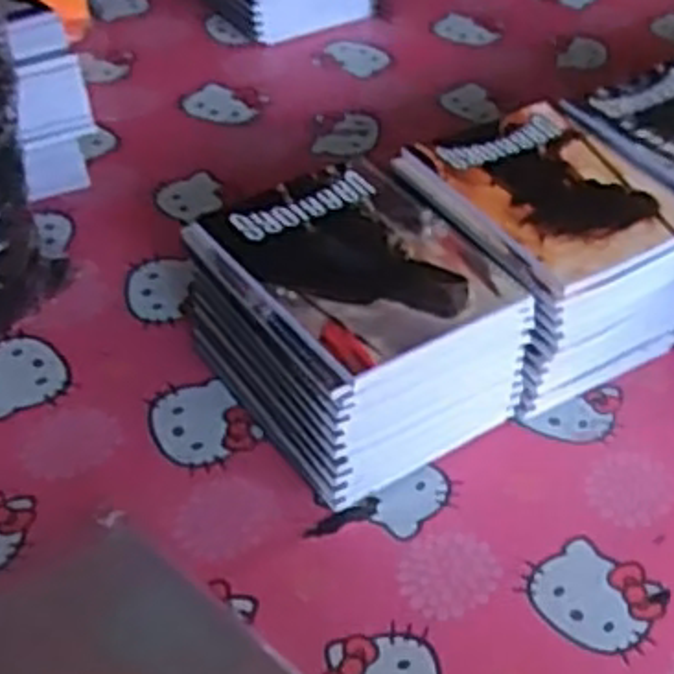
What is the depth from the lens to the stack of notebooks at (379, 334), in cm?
76.7
